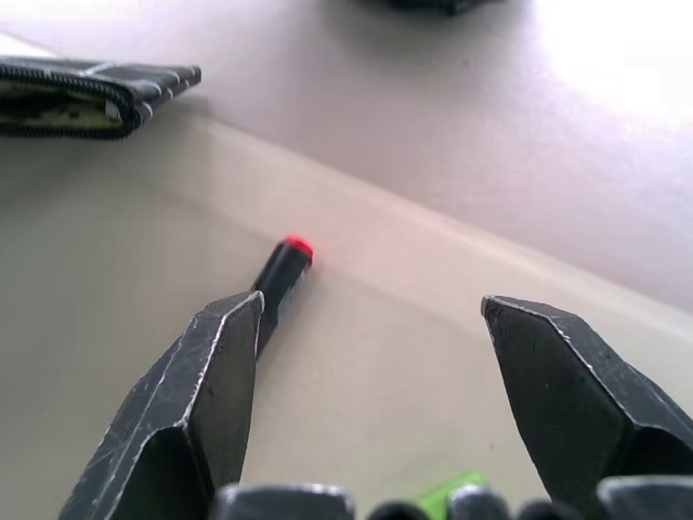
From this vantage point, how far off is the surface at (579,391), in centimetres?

6.6 cm.

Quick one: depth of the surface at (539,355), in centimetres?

7.8 cm.

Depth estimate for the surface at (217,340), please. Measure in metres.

0.070 m.

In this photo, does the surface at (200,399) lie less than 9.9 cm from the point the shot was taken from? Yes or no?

Yes.

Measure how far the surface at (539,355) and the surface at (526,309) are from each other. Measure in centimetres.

1.0 cm.

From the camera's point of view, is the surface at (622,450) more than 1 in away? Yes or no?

Yes.

